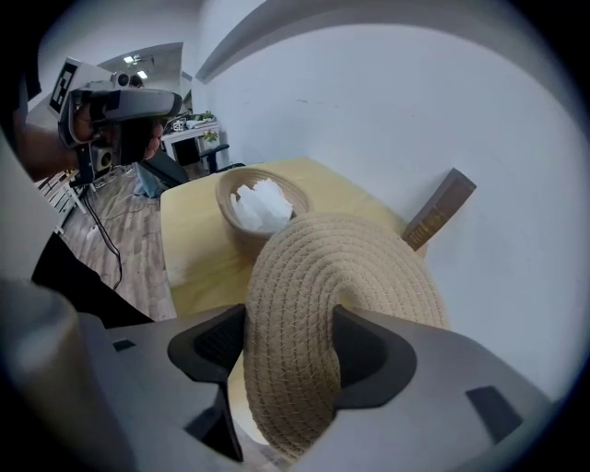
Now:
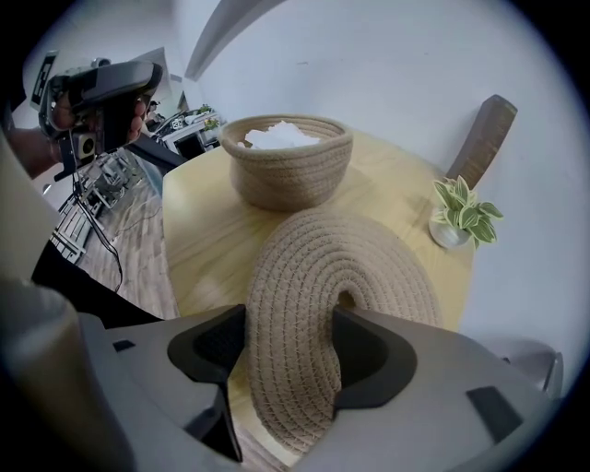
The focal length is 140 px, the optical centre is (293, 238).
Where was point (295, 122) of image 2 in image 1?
[279, 181]
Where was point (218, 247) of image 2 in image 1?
[210, 277]
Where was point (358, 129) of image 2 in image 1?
[339, 173]
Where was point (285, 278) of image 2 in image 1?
moved
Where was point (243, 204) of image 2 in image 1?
[230, 243]
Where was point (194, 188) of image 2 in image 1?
[190, 216]
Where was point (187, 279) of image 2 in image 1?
[186, 298]
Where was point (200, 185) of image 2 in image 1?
[196, 215]
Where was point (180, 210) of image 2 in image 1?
[178, 236]
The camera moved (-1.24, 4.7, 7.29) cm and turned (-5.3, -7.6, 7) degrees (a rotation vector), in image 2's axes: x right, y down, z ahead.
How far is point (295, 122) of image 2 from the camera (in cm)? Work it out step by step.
In image 1: (279, 181)
Lens distortion: too large to triangulate
Estimated depth ≈ 18.6 cm
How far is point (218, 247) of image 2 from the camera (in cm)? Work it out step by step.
In image 1: (210, 277)
Lens distortion: too large to triangulate
Estimated depth ≈ 15.0 cm
